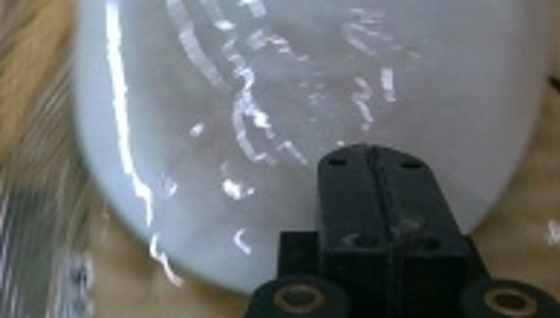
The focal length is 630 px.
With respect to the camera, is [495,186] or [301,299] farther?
[495,186]

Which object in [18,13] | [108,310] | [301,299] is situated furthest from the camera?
[18,13]

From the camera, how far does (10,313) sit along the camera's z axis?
107mm

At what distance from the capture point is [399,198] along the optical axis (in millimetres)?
88

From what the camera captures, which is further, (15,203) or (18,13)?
(18,13)

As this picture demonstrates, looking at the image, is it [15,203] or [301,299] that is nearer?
[301,299]

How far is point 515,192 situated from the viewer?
11.6cm

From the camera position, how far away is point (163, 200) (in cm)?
11.2

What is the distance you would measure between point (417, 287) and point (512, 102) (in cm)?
5.8

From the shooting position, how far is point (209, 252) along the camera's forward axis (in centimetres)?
10.8

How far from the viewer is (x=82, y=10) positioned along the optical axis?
0.12 metres

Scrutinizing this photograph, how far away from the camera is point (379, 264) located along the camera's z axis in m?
0.08

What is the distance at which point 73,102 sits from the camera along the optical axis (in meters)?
0.12

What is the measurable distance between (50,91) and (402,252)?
3.11 inches

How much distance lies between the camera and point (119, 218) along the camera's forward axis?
0.370 ft

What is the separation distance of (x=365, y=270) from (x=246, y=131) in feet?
0.16

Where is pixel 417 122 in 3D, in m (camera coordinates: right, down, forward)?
(0.026, -0.007, 0.119)

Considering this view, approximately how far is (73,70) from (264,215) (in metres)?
0.05

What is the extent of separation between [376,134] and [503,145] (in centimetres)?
2.4

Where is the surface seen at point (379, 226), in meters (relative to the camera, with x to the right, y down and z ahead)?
(0.013, 0.009, 0.081)

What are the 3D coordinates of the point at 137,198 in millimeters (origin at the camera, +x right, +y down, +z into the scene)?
(-25, 7, 112)

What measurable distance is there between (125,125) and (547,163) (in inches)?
3.13

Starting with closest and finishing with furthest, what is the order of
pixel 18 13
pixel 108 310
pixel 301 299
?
1. pixel 301 299
2. pixel 108 310
3. pixel 18 13
